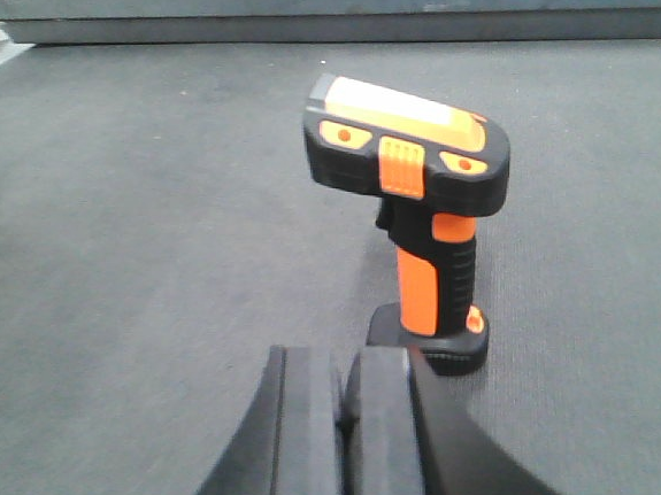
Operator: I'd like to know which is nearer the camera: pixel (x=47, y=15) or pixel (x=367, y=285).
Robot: Pixel (x=367, y=285).
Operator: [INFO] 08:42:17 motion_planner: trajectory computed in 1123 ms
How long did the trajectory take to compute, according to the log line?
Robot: The trajectory took 1123 ms to compute.
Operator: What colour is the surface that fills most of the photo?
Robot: The surface is dark grey.
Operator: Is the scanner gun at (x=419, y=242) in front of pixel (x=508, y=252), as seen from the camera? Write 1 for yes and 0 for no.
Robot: 1
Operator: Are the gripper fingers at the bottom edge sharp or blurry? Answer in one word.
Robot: Blurry
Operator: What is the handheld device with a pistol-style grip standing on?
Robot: It is standing on a flat, smooth surface.
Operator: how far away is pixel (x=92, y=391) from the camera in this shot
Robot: 38.1 cm.
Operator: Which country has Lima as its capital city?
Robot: Lima is the capital city of Peru.
